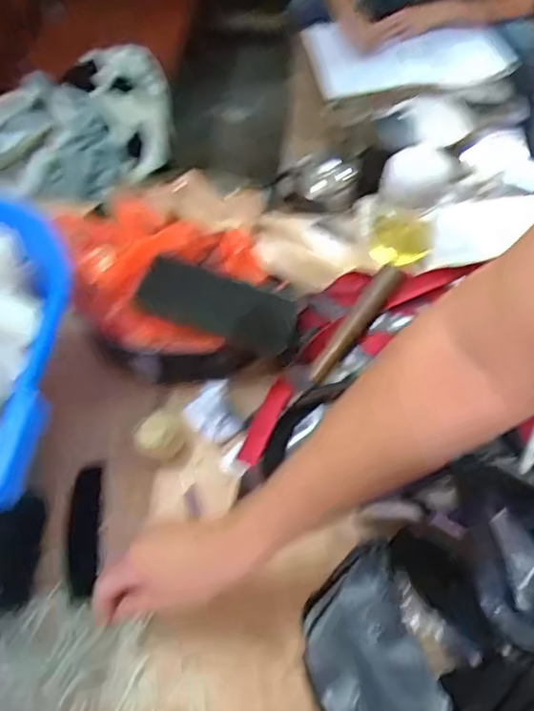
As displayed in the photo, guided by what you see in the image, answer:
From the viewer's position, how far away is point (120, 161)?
4.281 ft

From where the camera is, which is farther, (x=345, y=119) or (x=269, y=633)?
(x=345, y=119)

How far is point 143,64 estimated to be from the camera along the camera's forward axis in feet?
4.922

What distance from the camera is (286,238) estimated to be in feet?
2.146

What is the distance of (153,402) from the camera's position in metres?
0.642

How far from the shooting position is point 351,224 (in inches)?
29.39

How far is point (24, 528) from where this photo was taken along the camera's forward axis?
551 millimetres

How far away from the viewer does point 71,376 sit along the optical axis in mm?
598

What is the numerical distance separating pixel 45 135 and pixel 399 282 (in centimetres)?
101.4

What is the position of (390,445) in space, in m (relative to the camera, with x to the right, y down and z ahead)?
(0.081, 0.059, 0.375)

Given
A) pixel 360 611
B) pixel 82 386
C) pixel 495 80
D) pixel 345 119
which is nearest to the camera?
pixel 360 611

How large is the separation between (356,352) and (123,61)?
1.340 m

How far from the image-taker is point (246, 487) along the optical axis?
1.839ft

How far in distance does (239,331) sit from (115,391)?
0.155m

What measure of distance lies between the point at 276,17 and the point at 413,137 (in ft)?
4.719

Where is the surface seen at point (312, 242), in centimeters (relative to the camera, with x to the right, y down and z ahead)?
(5.3, -13.3, 67.1)

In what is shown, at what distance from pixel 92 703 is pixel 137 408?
0.283 meters

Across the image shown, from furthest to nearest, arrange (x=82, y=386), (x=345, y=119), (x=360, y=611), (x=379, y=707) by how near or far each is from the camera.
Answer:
(x=345, y=119) > (x=82, y=386) > (x=360, y=611) > (x=379, y=707)

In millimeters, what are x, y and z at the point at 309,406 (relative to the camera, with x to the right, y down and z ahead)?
(41, 50, 554)

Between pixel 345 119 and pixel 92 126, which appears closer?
pixel 345 119

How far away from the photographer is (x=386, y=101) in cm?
120.5

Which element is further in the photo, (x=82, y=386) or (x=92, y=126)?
(x=92, y=126)

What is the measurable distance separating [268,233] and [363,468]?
341mm
